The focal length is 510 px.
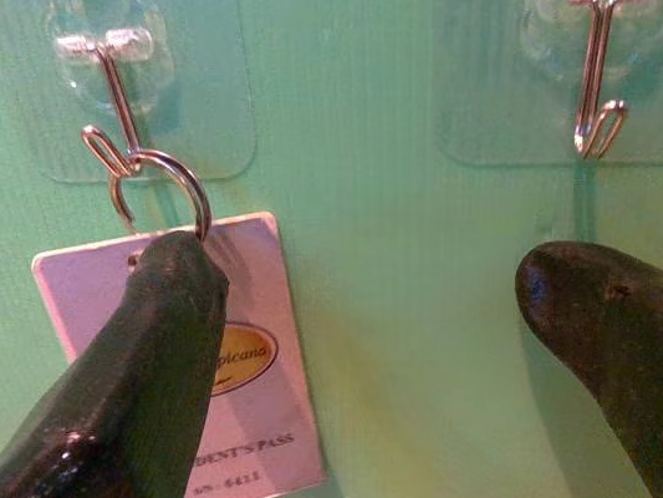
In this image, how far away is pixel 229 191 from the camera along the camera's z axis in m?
0.104

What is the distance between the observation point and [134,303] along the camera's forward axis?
7.4 centimetres

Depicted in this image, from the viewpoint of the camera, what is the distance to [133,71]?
94 millimetres

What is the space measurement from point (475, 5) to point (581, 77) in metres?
0.024

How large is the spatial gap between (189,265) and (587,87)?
3.10 inches

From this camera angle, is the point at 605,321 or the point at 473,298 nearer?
the point at 605,321

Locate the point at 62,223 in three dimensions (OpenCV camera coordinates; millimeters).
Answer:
(-56, -5, 107)

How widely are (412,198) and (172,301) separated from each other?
0.173 ft

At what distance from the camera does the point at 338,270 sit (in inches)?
4.36

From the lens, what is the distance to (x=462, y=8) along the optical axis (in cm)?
8.8

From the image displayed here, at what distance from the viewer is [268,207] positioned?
4.14 inches

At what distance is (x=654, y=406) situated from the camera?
69 mm

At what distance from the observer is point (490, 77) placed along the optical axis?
9.3cm

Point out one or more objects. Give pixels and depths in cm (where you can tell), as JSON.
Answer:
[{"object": "tag", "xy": [249, 361], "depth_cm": 11.7}, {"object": "ring", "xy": [169, 184]}, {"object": "bare hook", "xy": [597, 72], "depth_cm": 8.9}]

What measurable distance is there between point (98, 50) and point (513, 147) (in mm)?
80

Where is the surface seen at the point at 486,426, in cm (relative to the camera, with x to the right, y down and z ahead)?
(4.0, 4.5, 12.6)

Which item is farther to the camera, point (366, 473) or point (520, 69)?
point (366, 473)

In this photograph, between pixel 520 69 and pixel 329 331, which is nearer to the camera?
pixel 520 69
